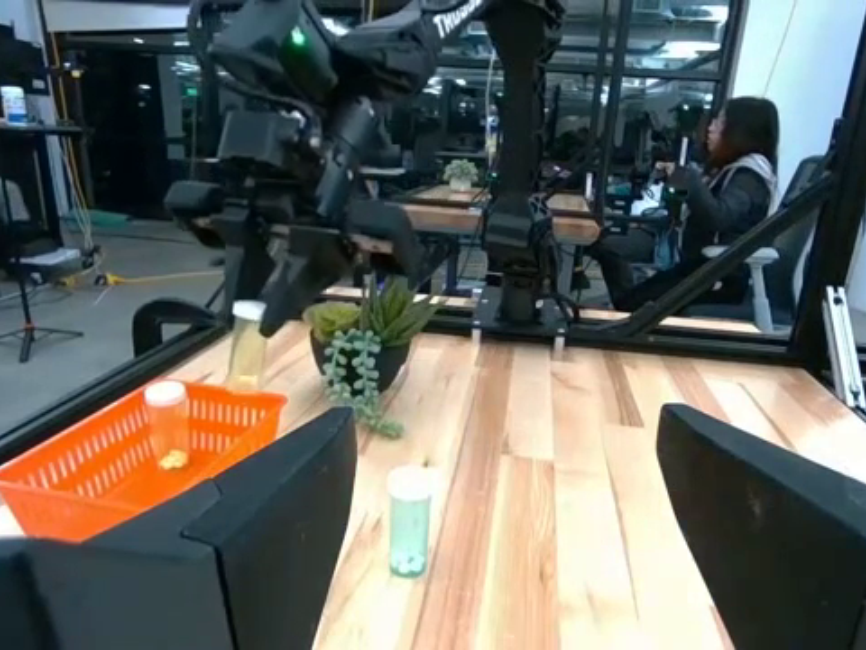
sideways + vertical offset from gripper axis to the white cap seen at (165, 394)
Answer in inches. To line the gripper up with the white cap seen at (165, 394) in its own frame, it should move 8.9 inches to the left and 5.2 inches down.
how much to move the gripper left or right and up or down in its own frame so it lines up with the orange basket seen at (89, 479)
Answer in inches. Go 10.1 inches to the left and 6.6 inches down.
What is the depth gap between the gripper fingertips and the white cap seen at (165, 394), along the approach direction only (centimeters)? I'd say 28.3 centimeters.
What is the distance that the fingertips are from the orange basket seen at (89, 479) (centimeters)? Estimated at 38.1 centimeters.
